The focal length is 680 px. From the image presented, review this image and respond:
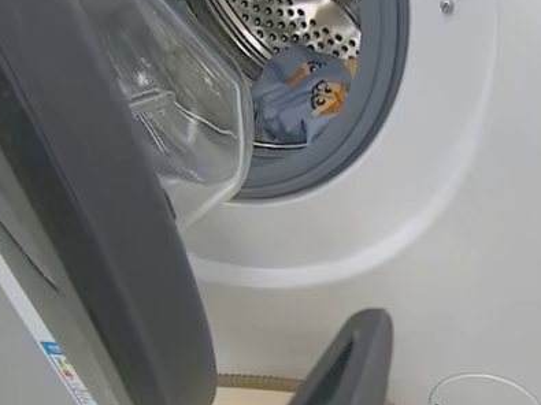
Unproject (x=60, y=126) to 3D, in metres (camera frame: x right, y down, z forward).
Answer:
(-0.057, -0.021, 0.222)

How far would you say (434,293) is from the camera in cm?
51.3

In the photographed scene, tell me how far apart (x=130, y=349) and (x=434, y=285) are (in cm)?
31.1

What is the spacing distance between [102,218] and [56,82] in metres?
0.041

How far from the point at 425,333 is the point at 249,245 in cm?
16.3

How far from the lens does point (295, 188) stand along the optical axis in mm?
547

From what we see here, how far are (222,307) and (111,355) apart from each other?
1.237 ft

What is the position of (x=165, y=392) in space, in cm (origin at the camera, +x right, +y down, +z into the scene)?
(-3.4, 6.6, 25.4)

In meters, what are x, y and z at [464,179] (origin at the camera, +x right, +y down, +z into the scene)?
(0.130, -0.015, 0.450)

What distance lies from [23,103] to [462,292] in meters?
0.362

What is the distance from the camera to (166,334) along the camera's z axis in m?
0.252

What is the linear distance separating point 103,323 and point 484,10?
28.6 centimetres

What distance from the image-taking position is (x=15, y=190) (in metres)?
0.231

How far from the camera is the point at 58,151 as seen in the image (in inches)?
8.75

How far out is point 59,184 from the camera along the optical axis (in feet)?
0.738

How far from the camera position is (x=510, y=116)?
16.17 inches

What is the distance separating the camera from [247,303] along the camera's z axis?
0.608m

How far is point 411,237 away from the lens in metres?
0.498
